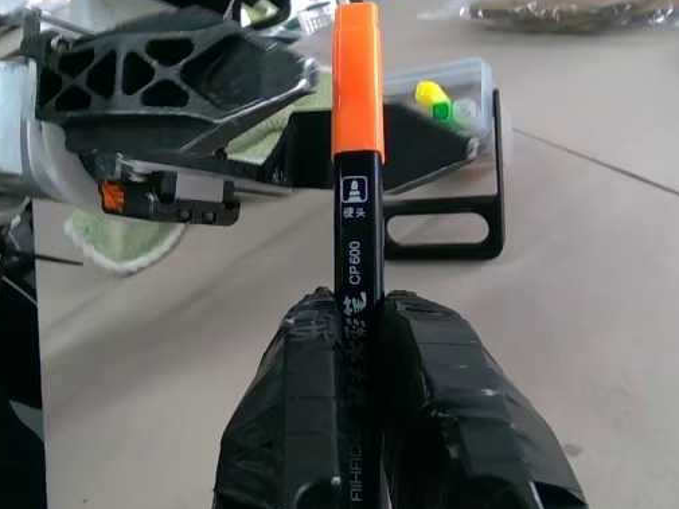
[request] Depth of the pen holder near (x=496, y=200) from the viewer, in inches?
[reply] Roughly 11.1 in from the viewpoint.
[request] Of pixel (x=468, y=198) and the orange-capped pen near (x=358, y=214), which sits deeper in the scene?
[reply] That would be pixel (x=468, y=198).
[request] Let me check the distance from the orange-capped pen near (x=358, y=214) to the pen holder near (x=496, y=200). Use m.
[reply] They're about 0.197 m apart.
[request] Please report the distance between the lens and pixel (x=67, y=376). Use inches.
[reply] Estimated at 12.7 in.
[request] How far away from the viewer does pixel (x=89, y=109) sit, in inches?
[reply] I'd estimate 4.8 in.
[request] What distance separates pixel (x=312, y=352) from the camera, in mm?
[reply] The depth is 72 mm.
